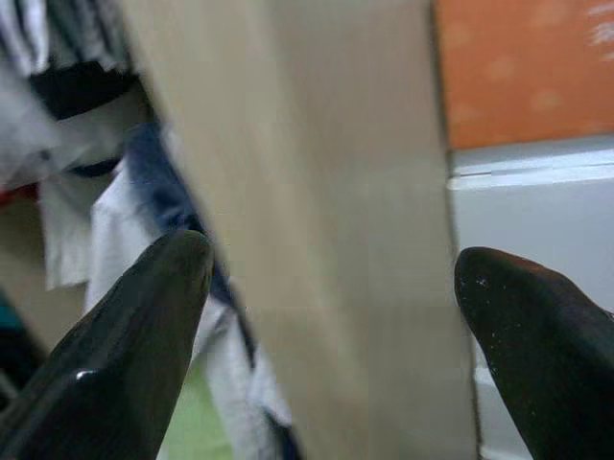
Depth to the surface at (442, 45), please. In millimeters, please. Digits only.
319
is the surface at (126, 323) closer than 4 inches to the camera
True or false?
True
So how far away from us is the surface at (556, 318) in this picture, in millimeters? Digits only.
64
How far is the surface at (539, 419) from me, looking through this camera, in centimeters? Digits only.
7
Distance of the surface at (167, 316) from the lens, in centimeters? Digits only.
7
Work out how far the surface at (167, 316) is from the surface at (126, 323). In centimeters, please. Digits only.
1
